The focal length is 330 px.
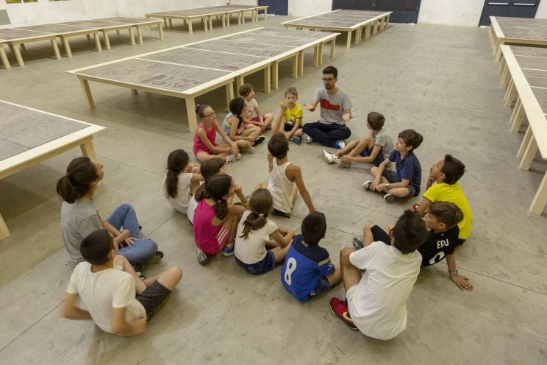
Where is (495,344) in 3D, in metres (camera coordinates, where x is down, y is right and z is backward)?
(0.83, 1.14, -1.69)

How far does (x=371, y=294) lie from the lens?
1611 mm

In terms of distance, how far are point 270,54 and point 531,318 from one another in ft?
16.0

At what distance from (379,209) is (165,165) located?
2.13m

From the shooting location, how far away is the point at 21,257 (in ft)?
7.26

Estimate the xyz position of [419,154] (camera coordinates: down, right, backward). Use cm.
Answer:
(-30, 159, -357)

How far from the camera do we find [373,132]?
10.8 feet

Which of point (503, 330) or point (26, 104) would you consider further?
point (26, 104)

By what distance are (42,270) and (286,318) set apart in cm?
161

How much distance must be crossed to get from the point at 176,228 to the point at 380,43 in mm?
8926

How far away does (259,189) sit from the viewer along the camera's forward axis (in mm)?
1882

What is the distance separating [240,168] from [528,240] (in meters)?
2.44

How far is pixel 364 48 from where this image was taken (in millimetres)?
8681

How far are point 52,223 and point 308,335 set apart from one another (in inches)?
83.8

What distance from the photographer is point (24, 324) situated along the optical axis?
1779 millimetres

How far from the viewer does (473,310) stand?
187 cm

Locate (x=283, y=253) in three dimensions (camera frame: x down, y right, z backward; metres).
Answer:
(0.47, 0.07, -2.16)

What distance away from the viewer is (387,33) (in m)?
11.1

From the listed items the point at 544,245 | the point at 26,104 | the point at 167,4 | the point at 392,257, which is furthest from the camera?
the point at 167,4

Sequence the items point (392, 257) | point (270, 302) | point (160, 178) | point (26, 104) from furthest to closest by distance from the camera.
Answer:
point (26, 104) → point (160, 178) → point (270, 302) → point (392, 257)

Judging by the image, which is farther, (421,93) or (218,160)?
(421,93)

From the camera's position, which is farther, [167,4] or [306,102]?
[167,4]

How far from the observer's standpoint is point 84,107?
480 cm
